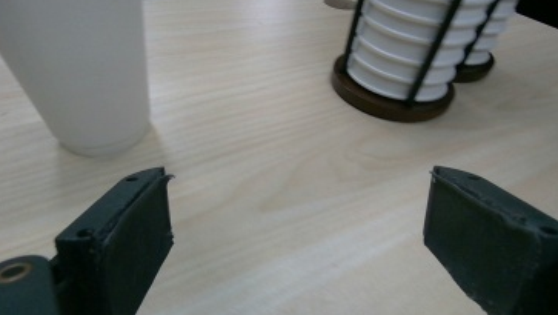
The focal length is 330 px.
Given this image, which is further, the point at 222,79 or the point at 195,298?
the point at 222,79

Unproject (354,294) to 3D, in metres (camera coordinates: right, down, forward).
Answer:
(0.036, 0.066, 0.160)

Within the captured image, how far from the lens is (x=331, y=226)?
0.188 m

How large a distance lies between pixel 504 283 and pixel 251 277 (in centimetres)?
11.5

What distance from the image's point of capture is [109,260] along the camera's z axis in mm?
64

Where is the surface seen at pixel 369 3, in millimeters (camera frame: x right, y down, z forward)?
(66, -113, 246)

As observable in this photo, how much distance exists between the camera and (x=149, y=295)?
0.492 feet

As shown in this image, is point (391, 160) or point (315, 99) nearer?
point (391, 160)

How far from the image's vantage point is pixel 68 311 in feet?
0.205

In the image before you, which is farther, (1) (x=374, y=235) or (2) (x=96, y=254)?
(1) (x=374, y=235)

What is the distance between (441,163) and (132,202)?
0.716 ft

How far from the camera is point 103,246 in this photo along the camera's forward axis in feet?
0.205

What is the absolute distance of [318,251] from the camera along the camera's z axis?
176 millimetres

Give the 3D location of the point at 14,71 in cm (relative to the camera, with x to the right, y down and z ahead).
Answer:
(-13.5, -4.4, 16.7)

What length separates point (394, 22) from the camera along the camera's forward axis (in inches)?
9.24

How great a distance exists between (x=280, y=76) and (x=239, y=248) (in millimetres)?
179

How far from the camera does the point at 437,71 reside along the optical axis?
0.819 ft

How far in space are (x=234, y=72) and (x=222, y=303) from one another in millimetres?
207

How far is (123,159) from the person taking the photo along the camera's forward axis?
0.689 feet

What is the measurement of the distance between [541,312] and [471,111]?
0.263 meters

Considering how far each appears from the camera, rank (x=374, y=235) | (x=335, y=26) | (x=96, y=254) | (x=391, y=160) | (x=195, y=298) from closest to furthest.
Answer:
(x=96, y=254), (x=195, y=298), (x=374, y=235), (x=391, y=160), (x=335, y=26)

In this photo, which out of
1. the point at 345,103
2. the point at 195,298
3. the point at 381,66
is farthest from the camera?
the point at 345,103
